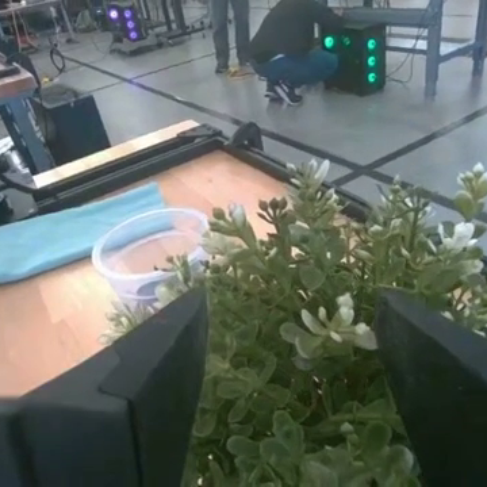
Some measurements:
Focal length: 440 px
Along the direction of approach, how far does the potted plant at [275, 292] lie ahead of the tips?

About 1.8 cm.

